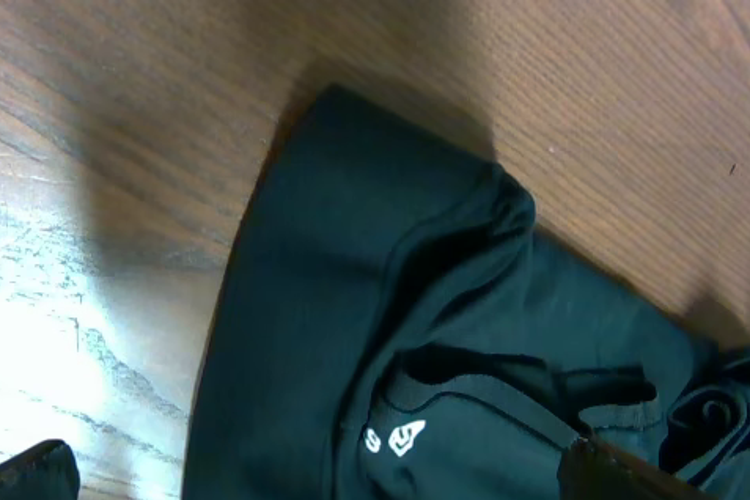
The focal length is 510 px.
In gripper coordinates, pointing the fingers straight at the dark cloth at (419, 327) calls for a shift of 4 cm right and 4 cm down.
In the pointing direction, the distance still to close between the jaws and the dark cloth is 12 cm.
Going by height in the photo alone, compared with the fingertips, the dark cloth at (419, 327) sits higher.
